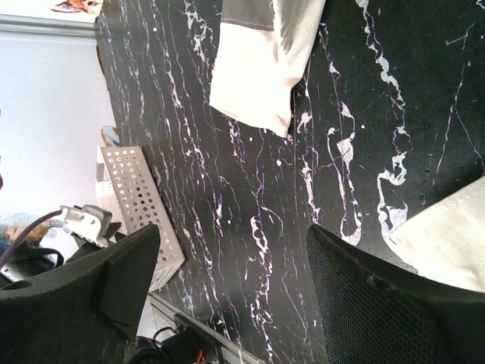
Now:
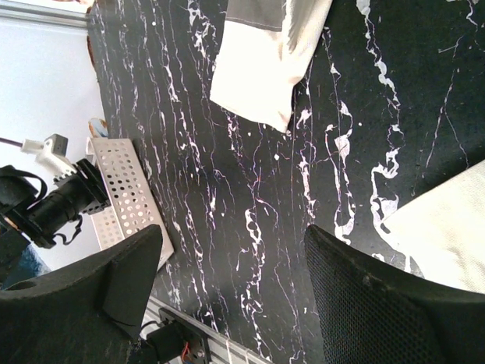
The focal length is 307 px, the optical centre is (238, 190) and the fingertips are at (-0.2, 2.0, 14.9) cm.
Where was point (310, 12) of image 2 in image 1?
[304, 8]
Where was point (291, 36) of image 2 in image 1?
[284, 35]
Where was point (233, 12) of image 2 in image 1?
[228, 13]
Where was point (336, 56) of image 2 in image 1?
[334, 54]
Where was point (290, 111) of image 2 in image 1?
[290, 115]
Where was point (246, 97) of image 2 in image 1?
[244, 101]
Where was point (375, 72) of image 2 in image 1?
[377, 70]
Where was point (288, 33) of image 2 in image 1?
[280, 32]
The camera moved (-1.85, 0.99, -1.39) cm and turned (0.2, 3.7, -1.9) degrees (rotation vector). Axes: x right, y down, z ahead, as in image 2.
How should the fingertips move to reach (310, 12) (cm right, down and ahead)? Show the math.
Same point in image 1: (304, 8)
Lens distortion: small
With the camera's turn undone = (304, 8) rotated by (-0.2, -3.7, 1.9) degrees = (289, 14)
Disparity in x = 289 − 310 = -21 px
Pixels from centre = 289 − 238 = 51 px
Depth = (focal length × move right − pixels from centre × move ahead) ÷ disparity = (307 × (-1.85) − 51 × (-1.39)) ÷ (-21) = (-567.95 − (-70.89)) ÷ (-21) = -497.06 ÷ (-21) = 23.7 cm
Right of the camera ≈ 5.6 cm
Down from the camera ≈ -13.9 cm
Offset = (right, down, depth) − fingertips = (5.6, -13.9, 23.7) − (-0.2, 2.0, 14.9) = (5.8, -15.9, 8.8) cm
Would the fingertips close on that exact spot? no
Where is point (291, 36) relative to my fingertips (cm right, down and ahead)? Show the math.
Same point in image 1: (284, 35)
Lens distortion: small
With the camera's turn undone = (284, 35) rotated by (-0.2, -3.7, 1.9) degrees = (269, 39)
Disparity in x = 269 − 291 = -22 px
Pixels from centre = 269 − 238 = 31 px
Depth = (focal length × move right − pixels from centre × move ahead) ÷ disparity = (307 × (-1.85) − 31 × (-1.39)) ÷ (-22) = (-567.95 − (-43.09)) ÷ (-22) = -524.86 ÷ (-22) = 23.9 cm
Right of the camera = (x − centre x) × depth ÷ focal length = (291 − 238) × 23.9 ÷ 307 = 4.1 cm
Down from the camera = (y − centre y) × depth ÷ focal length = (36 − 190) × 23.9 ÷ 307 = -12.0 cm
Offset = (right, down, depth) − fingertips = (4.1, -12.0, 23.9) − (-0.2, 2.0, 14.9) = (4.3, -14.0, 9.0) cm
Would the fingertips close on that exact spot? no
